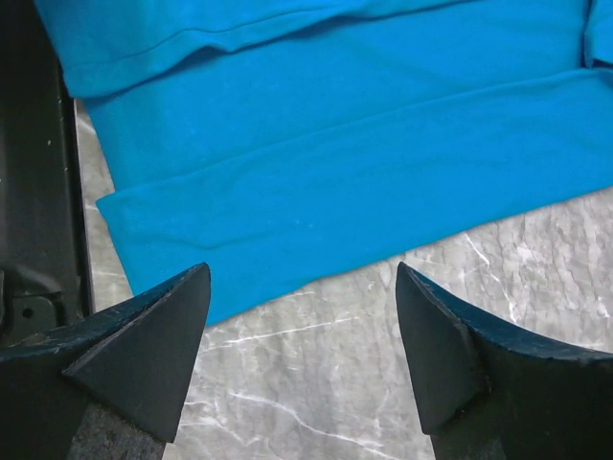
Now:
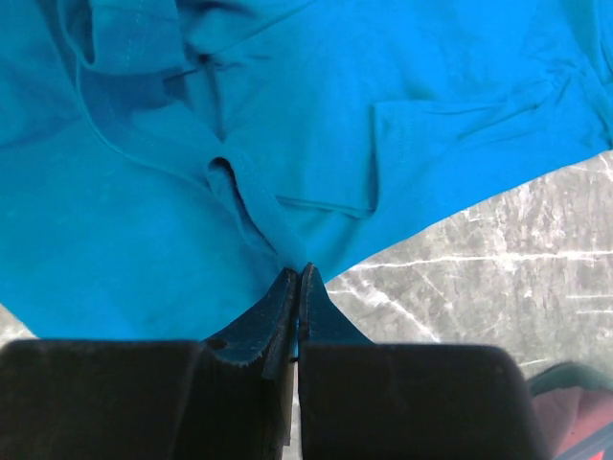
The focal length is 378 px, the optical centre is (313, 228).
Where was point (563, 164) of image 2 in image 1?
out of view
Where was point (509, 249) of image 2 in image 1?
out of view
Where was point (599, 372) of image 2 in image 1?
out of view
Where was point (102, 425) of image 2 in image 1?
on the gripper
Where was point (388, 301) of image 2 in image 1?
out of view
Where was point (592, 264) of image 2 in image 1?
out of view
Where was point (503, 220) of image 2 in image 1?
out of view
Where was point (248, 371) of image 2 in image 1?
on the gripper
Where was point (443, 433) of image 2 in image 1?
on the gripper
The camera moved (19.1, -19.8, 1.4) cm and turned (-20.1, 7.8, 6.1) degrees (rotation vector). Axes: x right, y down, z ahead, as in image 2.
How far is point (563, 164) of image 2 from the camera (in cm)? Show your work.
In image 1: out of view, so can't triangulate
Depth: about 27.7 cm
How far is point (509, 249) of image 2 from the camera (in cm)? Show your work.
In image 1: out of view, so can't triangulate
Depth: about 30.0 cm
